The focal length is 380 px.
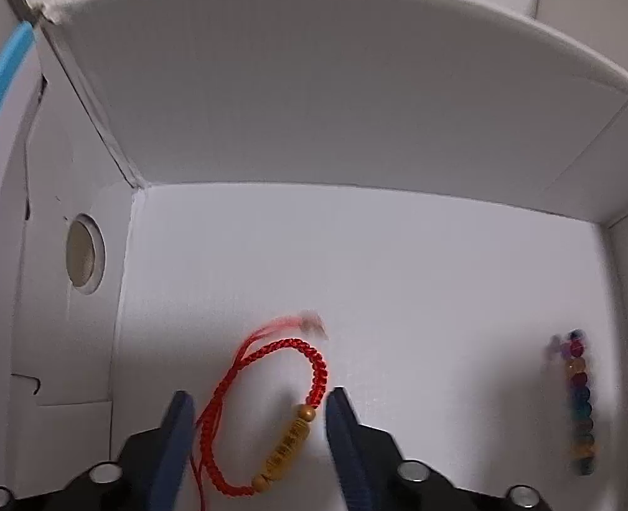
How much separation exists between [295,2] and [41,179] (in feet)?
0.327

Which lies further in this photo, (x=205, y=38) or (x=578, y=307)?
(x=578, y=307)

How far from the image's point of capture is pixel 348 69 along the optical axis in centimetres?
13.1

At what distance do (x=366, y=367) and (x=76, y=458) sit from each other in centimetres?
13.3

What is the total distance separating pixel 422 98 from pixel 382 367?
0.120 m

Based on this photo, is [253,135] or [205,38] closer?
[205,38]

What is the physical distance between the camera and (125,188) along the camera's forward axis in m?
0.178

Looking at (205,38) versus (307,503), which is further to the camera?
(307,503)

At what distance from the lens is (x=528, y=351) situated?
185 millimetres

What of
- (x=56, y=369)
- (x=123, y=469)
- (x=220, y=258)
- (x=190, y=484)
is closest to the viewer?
(x=123, y=469)

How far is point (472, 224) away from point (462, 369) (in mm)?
82

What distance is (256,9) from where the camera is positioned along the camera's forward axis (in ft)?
0.341

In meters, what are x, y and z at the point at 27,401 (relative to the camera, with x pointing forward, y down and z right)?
(0.087, 0.043, -0.088)

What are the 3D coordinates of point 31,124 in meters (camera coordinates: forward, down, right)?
(0.091, -0.045, -0.085)

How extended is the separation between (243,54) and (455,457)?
7.73 inches

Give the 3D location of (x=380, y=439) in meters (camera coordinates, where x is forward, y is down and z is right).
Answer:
(0.090, 0.046, 0.018)

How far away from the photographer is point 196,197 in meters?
0.192

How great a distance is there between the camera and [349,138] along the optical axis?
168mm

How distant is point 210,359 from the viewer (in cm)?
16.4

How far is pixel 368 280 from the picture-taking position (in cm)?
18.7

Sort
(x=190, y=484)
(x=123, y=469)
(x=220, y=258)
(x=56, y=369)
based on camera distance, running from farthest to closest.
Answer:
(x=220, y=258), (x=190, y=484), (x=56, y=369), (x=123, y=469)

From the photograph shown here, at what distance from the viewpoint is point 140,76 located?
0.401ft

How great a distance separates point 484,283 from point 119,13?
0.205 meters
